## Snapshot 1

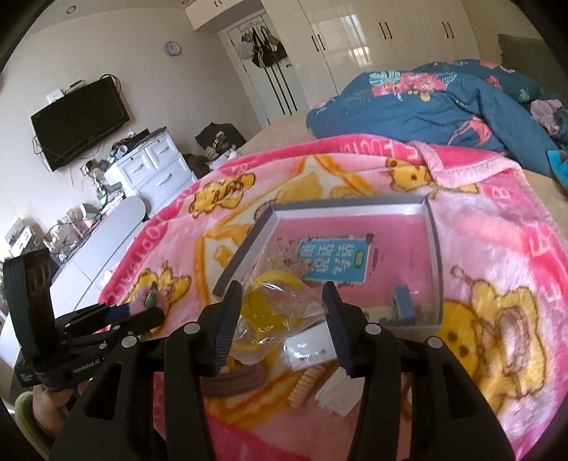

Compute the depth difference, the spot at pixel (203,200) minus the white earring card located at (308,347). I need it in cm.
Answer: 44 cm
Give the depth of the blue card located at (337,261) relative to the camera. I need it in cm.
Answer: 31 cm
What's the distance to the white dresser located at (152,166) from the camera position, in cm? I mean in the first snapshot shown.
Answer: 130 cm
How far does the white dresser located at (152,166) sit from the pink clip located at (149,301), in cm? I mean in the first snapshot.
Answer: 149 cm
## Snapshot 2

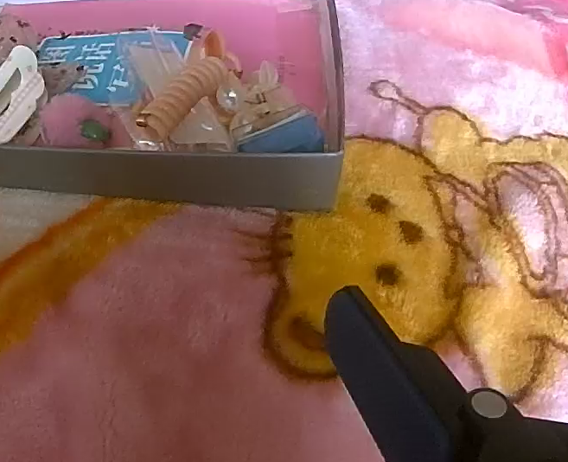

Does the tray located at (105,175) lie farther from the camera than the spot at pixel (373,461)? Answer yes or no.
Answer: Yes
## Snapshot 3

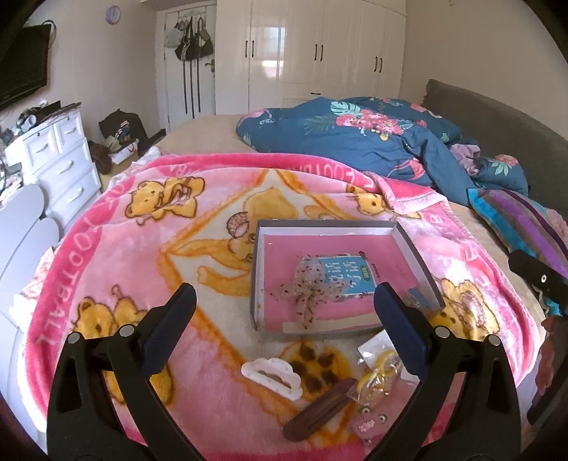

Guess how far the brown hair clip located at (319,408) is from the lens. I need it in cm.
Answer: 19 cm
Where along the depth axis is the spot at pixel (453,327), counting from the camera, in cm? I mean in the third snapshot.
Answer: 26 cm
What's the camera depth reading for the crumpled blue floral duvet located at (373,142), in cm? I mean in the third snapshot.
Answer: 58 cm
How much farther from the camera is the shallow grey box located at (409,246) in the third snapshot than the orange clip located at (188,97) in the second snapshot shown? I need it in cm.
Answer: 13 cm
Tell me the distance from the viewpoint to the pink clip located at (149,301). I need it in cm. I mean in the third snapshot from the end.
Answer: 16 cm
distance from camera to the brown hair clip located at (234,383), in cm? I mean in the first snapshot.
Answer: 21 cm
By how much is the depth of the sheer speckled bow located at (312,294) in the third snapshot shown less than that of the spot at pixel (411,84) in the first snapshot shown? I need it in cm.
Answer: 9 cm
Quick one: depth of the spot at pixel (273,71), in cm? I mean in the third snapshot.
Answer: 206 cm
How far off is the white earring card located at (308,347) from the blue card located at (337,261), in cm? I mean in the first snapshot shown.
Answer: 14 cm
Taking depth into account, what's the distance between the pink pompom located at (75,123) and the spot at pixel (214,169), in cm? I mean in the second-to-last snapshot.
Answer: 8 cm
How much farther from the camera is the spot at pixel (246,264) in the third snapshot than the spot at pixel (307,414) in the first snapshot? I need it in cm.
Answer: 20 cm
